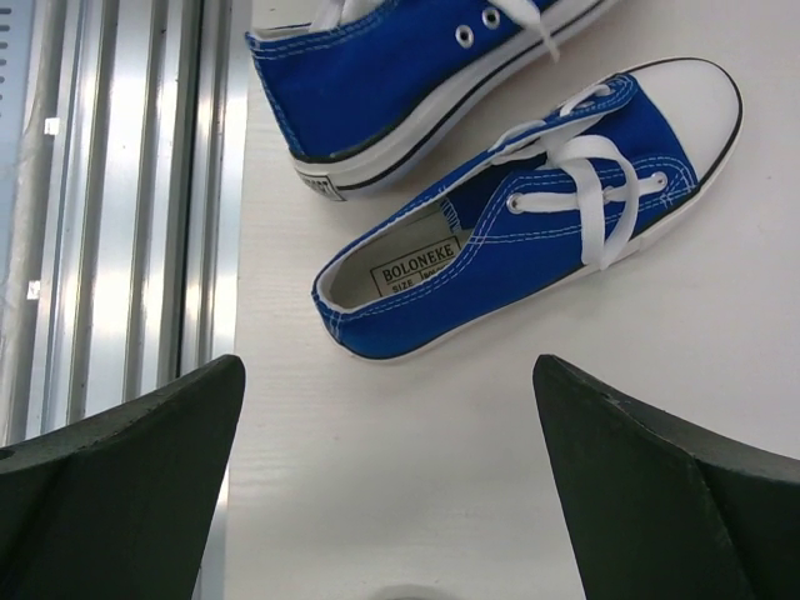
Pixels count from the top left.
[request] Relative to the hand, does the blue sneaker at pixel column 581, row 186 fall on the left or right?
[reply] Right.
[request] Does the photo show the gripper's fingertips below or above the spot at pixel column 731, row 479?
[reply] Above.
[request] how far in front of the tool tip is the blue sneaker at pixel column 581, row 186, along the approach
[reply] Approximately 10.1 cm.
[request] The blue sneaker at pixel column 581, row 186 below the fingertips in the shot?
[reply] No.
